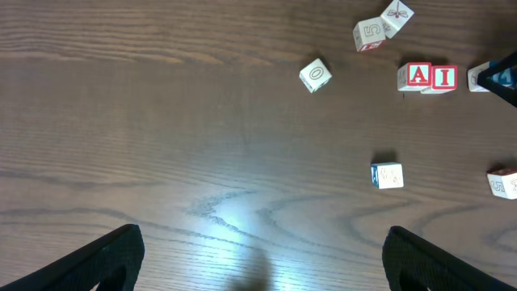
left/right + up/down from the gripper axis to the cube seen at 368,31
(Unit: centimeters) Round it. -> You'd move 14 cm right and 6 cm up.
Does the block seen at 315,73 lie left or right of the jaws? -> Should be right.
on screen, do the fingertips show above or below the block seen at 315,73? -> In the picture, the fingertips are below the block seen at 315,73.
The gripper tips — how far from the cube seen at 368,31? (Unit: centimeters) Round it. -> I estimate 33 cm.
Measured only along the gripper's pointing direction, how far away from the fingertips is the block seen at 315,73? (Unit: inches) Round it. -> Something like 11 in.
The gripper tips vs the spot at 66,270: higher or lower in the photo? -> The gripper tips are higher in the photo.
